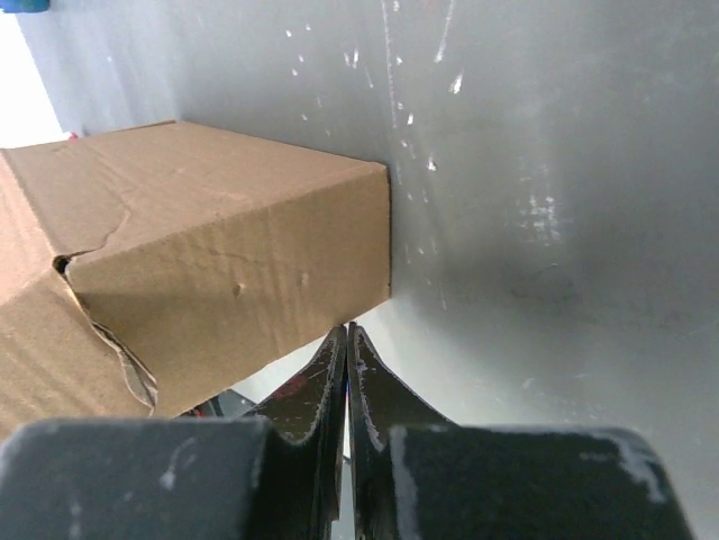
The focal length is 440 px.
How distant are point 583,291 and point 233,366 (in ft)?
0.325

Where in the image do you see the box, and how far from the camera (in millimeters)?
(226, 249), 114 millimeters

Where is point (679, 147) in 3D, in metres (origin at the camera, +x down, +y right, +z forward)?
(-0.023, 0.058, 0.078)

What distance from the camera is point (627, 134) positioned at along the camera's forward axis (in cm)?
8.4

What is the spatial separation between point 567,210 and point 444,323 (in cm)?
5.8

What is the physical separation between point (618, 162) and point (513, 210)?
1.05 inches

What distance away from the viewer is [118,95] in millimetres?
351

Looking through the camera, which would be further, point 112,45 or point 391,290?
point 112,45

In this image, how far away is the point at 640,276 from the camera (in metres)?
0.091

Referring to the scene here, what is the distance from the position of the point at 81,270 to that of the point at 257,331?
0.165ft

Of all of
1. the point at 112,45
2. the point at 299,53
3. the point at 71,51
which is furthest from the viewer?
the point at 71,51

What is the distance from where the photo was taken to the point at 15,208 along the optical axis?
5.41 inches

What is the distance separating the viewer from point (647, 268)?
0.089m

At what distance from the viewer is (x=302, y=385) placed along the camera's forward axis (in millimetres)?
93

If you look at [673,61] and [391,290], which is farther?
[391,290]

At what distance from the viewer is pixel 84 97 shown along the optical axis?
1.470 ft

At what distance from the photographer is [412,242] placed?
142 millimetres

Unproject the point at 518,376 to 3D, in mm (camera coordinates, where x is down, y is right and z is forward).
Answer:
(30, 46, 127)
